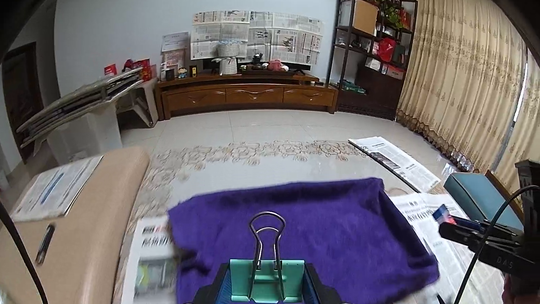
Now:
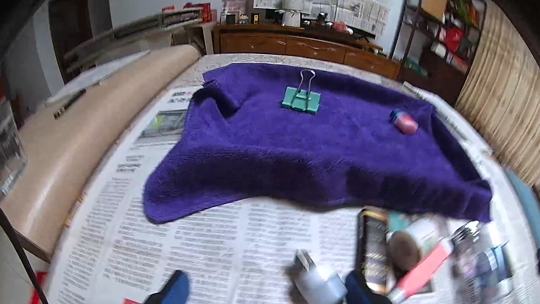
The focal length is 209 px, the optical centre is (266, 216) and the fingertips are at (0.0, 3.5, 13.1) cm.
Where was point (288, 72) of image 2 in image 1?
[245, 197]
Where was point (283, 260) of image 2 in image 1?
out of view
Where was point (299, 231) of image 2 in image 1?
out of view
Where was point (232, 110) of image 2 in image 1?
[210, 268]
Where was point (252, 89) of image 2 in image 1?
[218, 226]
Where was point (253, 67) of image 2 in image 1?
[213, 200]
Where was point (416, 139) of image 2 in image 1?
[366, 231]
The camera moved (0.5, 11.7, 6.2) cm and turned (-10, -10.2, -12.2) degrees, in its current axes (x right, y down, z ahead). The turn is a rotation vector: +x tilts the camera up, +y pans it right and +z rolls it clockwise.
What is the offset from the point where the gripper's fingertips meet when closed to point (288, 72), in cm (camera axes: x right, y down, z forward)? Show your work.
Match in image 1: (245, 197)
Lens distortion: too large to triangulate
Depth ~ 24.1 cm
Right of the camera ~ 3.1 cm
Down from the camera ~ -20.2 cm
From the fingertips = (right, down, depth) - fingertips = (3.1, -20.2, 24.1) - (0.0, 3.5, 13.1) = (3.1, -23.7, 11.0) cm
Between the fingers? no
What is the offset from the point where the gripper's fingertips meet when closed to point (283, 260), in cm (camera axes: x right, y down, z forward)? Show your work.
Match in image 1: out of view, so can't triangulate
Depth ~ 12.7 cm
Right of the camera = (x - centre x) * depth / focal length = (283 - 266) * 12.7 / 209 = 1.0 cm
Down from the camera = (y - centre y) * depth / focal length = (260 - 216) * 12.7 / 209 = 2.7 cm
From the fingertips = (right, down, depth) - fingertips = (1.0, 2.7, 12.7) - (0.0, 3.5, 13.1) = (1.0, -0.8, -0.4) cm
Between the fingers? yes
